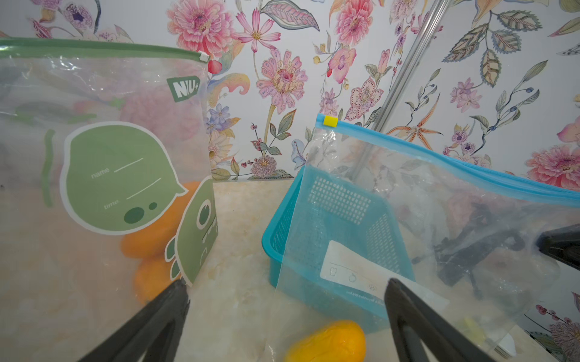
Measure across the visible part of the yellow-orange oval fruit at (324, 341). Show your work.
Real size ≈ 8.5 cm
Opposite edges: (300, 341), (365, 341)
Size in the image = 365 − 300 = 65 px
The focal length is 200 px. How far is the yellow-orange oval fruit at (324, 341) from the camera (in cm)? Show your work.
Distance from the camera = focal length × real size ÷ size in the image = 200 × 8.5 ÷ 65 = 26.2 cm
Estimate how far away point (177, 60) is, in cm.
24.1
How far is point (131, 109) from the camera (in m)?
0.20
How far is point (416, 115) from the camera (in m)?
0.75
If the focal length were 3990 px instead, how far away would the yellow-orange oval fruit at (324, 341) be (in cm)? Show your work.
Distance from the camera = focal length × real size ÷ size in the image = 3990 × 8.5 ÷ 65 = 521.8 cm
